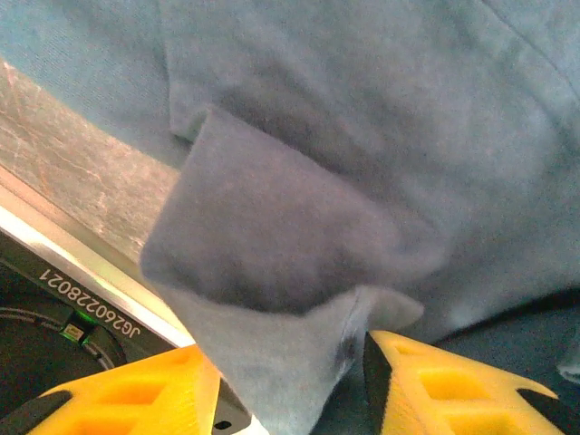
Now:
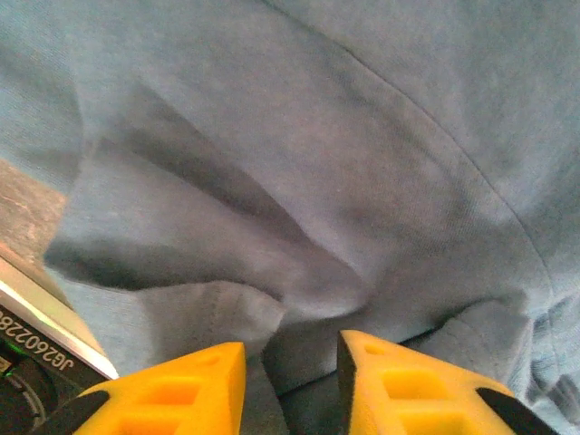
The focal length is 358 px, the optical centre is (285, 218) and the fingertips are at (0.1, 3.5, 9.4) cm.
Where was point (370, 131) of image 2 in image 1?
[477, 79]
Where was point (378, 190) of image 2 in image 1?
[477, 143]
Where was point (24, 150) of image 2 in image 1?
[112, 112]
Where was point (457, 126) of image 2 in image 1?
[574, 70]
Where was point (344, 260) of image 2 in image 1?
[430, 218]
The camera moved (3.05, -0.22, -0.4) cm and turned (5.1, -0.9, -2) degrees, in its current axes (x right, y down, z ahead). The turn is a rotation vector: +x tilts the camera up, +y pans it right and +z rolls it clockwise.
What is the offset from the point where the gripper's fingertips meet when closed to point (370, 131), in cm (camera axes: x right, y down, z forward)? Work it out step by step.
Match in image 1: (477, 79)
Lens distortion: small
Corrected for the turn = (477, 79) rotated by (-5.1, 0.9, 2) degrees = (483, 120)
Parallax in x = 483 - 370 = 113 px
Pixels from centre = 483 - 285 = 198 px
Depth = (focal length × move right - pixels from centre × move ahead) / parallax = (358 × 3.05 - 198 × (-0.4)) / 113 = (1091.9 - (-79.2)) / 113 = 1171.1 / 113 = 10.4 cm
Right of the camera = (x - centre x) × depth / focal length = (370 - 285) × 10.4 / 358 = 2.5 cm
Down from the camera = (y - centre y) × depth / focal length = (131 - 218) × 10.4 / 358 = -2.5 cm
Offset = (right, down, depth) - fingertips = (2.5, -2.5, 10.4) - (0.1, 3.5, 9.4) = (2.4, -6.0, 1.0) cm
Between the fingers? no
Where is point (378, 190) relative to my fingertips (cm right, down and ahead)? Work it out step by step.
Match in image 1: (477, 143)
Lens distortion: small
Corrected for the turn = (477, 143) rotated by (-5.1, 0.9, 2) degrees = (484, 182)
Parallax in x = 484 - 378 = 106 px
Pixels from centre = 484 - 285 = 199 px
Depth = (focal length × move right - pixels from centre × move ahead) / parallax = (358 × 3.05 - 199 × (-0.4)) / 106 = (1091.9 - (-79.6)) / 106 = 1171.5 / 106 = 11.1 cm
Right of the camera = (x - centre x) × depth / focal length = (378 - 285) × 11.1 / 358 = 2.9 cm
Down from the camera = (y - centre y) × depth / focal length = (190 - 218) × 11.1 / 358 = -0.9 cm
Offset = (right, down, depth) - fingertips = (2.9, -0.9, 11.1) - (0.1, 3.5, 9.4) = (2.8, -4.4, 1.7) cm
Between the fingers? no
